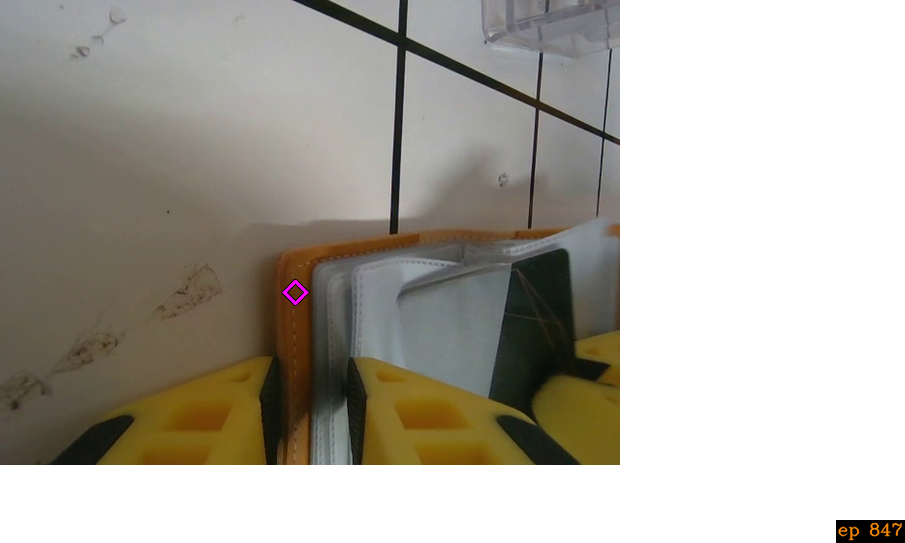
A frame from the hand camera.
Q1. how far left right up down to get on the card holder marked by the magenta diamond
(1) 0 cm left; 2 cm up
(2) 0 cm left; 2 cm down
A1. (1)

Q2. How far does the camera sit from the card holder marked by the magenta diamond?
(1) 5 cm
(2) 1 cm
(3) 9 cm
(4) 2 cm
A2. (3)

